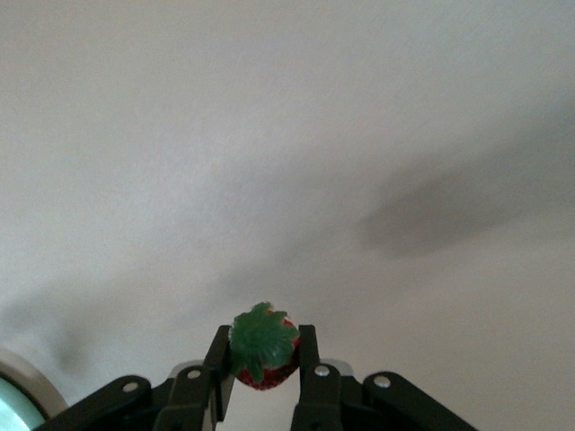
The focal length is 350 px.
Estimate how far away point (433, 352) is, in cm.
23.7
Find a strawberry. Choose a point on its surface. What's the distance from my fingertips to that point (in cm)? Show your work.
Where the fingertips would meet: pixel (266, 343), depth ≈ 16.4 cm
Strawberry: pixel (264, 338), depth ≈ 13.5 cm
Forward = object depth − fingertip depth = 13.5 − 16.4 = -2.9 cm
Right of the fingertips ≈ 0.1 cm
Down from the fingertips ≈ -1.2 cm
Total distance = √(forward² + right² + down²) = √((-2.9)² + 0.1² + (-1.2)²) = 3.1 cm
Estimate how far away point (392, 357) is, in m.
0.247
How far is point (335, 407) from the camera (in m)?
0.092
